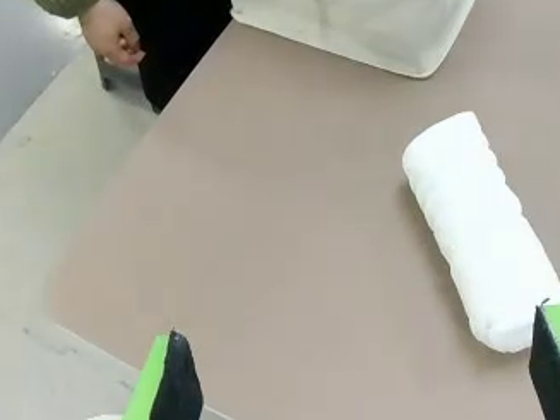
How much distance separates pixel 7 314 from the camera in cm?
155.0

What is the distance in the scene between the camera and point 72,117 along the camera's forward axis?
1880 millimetres

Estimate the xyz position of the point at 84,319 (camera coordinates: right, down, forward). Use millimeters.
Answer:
(-191, 109, 585)

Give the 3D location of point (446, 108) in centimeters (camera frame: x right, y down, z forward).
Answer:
(18.6, -11.2, 67.2)

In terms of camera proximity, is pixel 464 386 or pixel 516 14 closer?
pixel 464 386

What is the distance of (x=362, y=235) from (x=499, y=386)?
19.6 centimetres

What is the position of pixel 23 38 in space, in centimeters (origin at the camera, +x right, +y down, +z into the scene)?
(-97.2, -62.8, 213.7)

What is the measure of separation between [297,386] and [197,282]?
0.141 m

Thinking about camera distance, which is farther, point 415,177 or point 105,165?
point 105,165

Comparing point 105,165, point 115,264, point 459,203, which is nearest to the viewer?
point 459,203

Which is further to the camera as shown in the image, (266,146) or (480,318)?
(266,146)

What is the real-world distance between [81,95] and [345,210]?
1.525m

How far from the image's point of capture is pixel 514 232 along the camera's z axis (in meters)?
0.512

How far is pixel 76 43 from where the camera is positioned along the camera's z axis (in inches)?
82.11

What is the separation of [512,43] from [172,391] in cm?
70.7

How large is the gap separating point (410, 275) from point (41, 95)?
173.1cm

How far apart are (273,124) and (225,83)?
0.088 metres

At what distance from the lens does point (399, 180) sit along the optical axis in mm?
631

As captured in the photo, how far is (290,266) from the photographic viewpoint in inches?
23.42

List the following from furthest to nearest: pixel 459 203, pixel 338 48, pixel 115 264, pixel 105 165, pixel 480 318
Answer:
pixel 105 165 > pixel 338 48 > pixel 115 264 > pixel 459 203 > pixel 480 318

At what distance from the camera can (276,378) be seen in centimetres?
54.1

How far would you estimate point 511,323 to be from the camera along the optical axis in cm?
47.5

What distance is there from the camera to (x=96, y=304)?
0.593m
